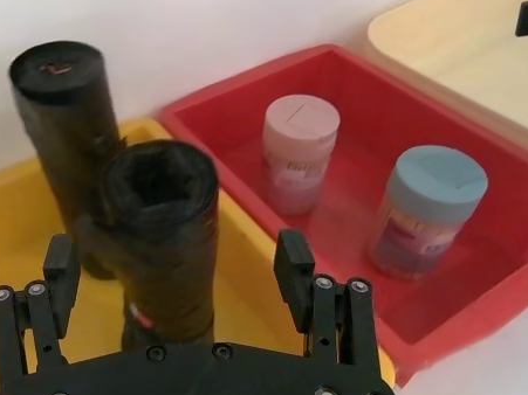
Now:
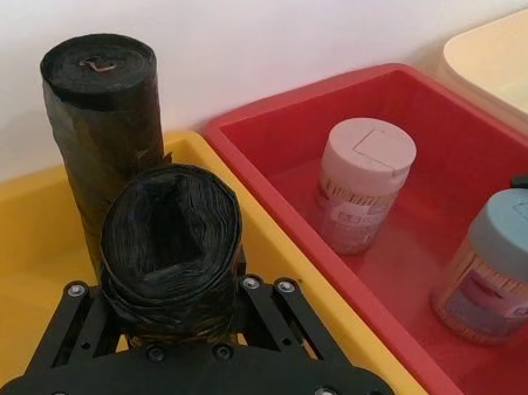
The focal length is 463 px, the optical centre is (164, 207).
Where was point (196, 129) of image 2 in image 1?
[152, 116]
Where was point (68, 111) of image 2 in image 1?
[35, 108]
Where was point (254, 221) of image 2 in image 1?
hidden
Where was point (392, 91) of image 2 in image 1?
[327, 69]
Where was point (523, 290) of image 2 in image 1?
[430, 230]
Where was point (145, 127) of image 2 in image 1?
[101, 117]
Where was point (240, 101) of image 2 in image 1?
[190, 88]
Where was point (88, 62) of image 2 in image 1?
[47, 66]
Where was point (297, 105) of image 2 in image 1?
[242, 88]
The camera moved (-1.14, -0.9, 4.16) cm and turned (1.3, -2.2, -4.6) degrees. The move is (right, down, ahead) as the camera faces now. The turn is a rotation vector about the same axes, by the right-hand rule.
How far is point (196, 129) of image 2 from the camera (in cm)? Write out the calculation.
Match in image 1: (152, 116)
Lens distortion: small
Without the rotation = (152, 116) rotated by (-1.3, 2.2, 4.6) degrees = (177, 127)
Disparity in x = 177 - 196 = -19 px
Pixels from centre = 177 - 164 = 13 px
Depth = (focal length * move right - pixels from centre * move ahead) / disparity = (463 * (-1.14) - 13 * 4.16) / (-19) = (-527.82 - 54.08) / (-19) = -581.9 / (-19) = 30.6 cm
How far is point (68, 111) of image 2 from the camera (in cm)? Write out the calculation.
Match in image 1: (35, 108)
Lens distortion: small
Without the rotation = (35, 108) rotated by (-1.3, 2.2, 4.6) degrees = (62, 111)
Disparity in x = 62 - 68 = -6 px, too small to triangulate
Depth by eye ≈ 18.2 cm
